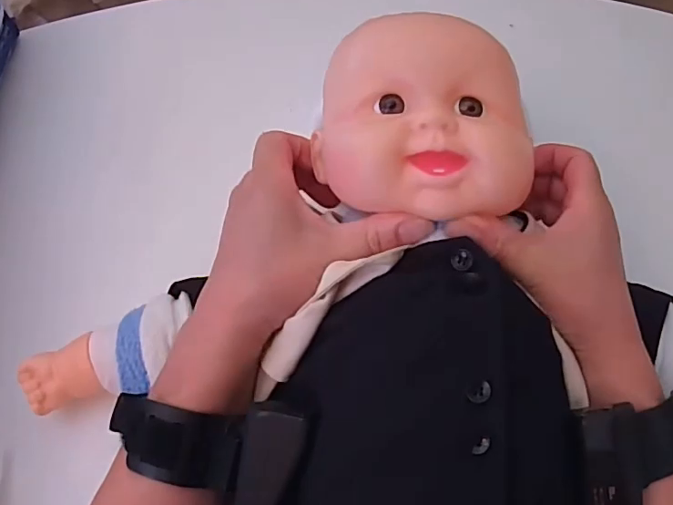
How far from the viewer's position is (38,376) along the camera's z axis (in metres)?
0.287

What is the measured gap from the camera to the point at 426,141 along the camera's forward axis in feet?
0.772

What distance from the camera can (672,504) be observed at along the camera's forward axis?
216 mm

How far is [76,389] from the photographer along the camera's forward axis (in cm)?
30.0

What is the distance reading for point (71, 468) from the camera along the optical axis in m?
0.296

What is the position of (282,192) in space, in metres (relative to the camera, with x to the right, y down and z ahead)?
(-0.026, -0.030, 0.272)

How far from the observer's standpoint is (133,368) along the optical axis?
10.84 inches

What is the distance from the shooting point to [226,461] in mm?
240

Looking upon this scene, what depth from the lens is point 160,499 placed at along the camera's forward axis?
0.739ft

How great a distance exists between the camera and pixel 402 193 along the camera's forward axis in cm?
24.3
